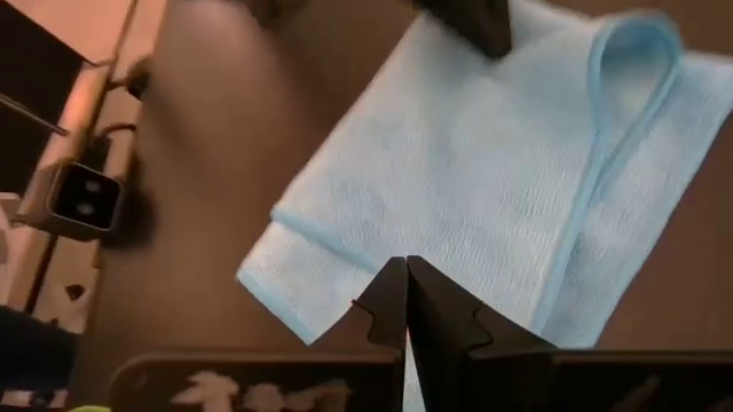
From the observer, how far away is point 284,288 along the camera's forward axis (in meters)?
0.197

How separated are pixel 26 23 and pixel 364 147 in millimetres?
2701

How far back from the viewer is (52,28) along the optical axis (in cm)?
208.8

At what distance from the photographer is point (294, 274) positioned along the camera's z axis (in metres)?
0.197

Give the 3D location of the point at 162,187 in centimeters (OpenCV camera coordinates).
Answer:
(-15.3, -1.6, 27.5)

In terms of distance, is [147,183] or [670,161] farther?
[147,183]

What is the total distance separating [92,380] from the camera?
0.230 m

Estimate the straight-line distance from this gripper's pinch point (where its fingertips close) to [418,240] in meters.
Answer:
0.071

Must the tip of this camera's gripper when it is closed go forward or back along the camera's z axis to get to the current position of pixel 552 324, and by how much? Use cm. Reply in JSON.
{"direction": "forward", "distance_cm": 4.2}

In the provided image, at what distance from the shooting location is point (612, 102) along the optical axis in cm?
17.4

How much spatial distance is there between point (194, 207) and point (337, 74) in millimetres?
134

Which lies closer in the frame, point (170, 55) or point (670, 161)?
point (670, 161)

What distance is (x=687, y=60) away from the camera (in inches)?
6.79

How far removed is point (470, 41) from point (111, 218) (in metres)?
0.271

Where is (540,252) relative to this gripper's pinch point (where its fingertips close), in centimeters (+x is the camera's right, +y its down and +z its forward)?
(6.4, 0.1, 5.1)

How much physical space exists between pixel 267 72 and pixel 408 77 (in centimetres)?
11.9

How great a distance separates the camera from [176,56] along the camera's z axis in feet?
1.114

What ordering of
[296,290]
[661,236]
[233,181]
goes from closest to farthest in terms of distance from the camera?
[661,236]
[296,290]
[233,181]

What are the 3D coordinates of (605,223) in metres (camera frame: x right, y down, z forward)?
(0.102, 0.007, 0.158)

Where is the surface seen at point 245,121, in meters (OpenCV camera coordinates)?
(-0.088, -0.062, 0.269)

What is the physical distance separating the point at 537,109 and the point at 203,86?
25.7cm

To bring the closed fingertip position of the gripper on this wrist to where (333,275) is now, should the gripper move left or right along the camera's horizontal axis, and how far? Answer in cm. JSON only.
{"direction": "left", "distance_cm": 2.8}

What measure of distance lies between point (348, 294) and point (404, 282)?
4.02 inches

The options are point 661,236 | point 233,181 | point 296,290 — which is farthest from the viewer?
point 233,181

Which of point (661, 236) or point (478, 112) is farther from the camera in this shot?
point (478, 112)

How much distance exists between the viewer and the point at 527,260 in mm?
160

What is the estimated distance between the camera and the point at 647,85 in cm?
17.0
